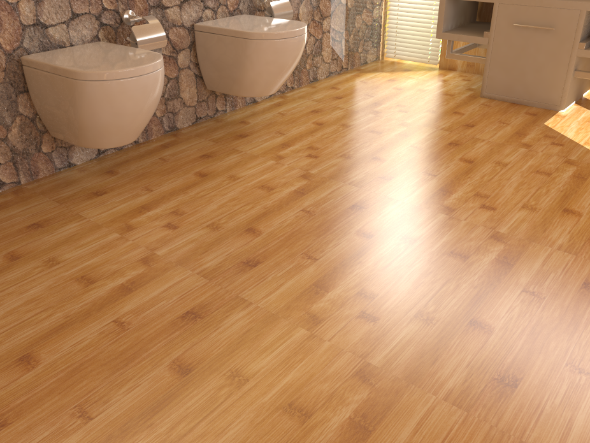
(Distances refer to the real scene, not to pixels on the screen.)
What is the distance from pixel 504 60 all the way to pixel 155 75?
2.09 meters

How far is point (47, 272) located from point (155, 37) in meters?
1.17

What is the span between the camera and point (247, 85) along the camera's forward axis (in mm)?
2745

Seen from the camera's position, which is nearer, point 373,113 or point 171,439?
point 171,439

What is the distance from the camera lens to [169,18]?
264 cm

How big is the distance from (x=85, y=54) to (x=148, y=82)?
33 centimetres

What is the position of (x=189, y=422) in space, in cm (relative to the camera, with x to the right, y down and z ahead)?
(-23, 44, 125)

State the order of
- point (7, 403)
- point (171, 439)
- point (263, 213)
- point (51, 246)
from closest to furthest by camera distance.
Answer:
point (171, 439) < point (7, 403) < point (51, 246) < point (263, 213)

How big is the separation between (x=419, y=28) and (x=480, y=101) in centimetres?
97

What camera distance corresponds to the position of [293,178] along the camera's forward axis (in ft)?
7.82

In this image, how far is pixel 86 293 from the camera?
66.0 inches

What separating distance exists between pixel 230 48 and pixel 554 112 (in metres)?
1.81

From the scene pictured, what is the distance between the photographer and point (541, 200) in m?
2.18

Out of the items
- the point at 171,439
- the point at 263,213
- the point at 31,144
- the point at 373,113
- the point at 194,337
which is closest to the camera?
the point at 171,439

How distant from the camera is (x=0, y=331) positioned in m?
1.53

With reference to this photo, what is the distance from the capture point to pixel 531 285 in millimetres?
1687

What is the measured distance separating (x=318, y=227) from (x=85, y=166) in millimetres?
1172

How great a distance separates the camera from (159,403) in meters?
1.30

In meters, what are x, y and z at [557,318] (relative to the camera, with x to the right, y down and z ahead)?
(0.72, 0.27, 1.55)

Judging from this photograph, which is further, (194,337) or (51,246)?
(51,246)

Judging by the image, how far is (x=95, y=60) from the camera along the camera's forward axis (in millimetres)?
2080

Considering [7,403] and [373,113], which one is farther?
[373,113]

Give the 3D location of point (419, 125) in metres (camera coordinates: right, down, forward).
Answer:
(0.65, -0.50, 2.95)
